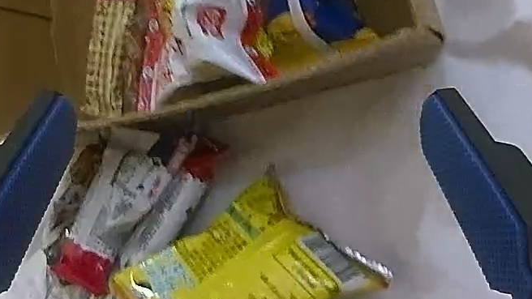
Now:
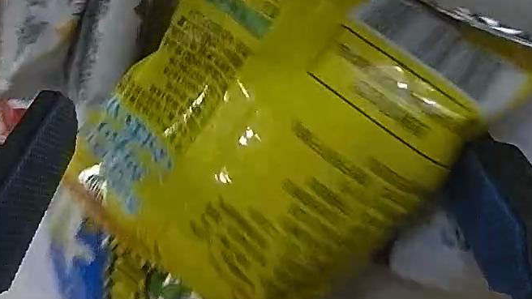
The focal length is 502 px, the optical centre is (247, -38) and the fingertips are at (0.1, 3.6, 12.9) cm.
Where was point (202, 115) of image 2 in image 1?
[215, 266]
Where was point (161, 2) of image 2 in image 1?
[200, 210]
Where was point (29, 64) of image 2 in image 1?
[118, 225]
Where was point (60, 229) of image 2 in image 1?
out of view
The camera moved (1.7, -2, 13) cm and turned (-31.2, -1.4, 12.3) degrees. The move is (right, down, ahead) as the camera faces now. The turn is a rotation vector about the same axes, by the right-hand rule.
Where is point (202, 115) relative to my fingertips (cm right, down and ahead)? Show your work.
Match in image 1: (215, 266)
Lens distortion: too large to triangulate
Depth: about 9.3 cm
Right of the camera = (x - centre x) * depth / focal length = (202 - 247) * 9.3 / 502 = -0.8 cm
Down from the camera = (y - centre y) * depth / focal length = (115 - (-38)) * 9.3 / 502 = 2.8 cm
From the fingertips = (right, down, depth) - fingertips = (-0.8, 2.8, 9.3) - (0.1, 3.6, 12.9) = (-0.9, -0.8, -3.6) cm
Is that point where the fingertips would close? maybe
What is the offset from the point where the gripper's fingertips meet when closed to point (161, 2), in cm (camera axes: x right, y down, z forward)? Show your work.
Match in image 1: (200, 210)
Lens distortion: too large to triangulate
Depth: about 14.7 cm
Right of the camera = (x - centre x) * depth / focal length = (161 - 247) * 14.7 / 502 = -2.5 cm
Down from the camera = (y - centre y) * depth / focal length = (2 - (-38)) * 14.7 / 502 = 1.2 cm
From the fingertips = (right, down, depth) - fingertips = (-2.5, 1.2, 14.7) - (0.1, 3.6, 12.9) = (-2.6, -2.4, 1.8) cm
Is that point where the fingertips would close? no
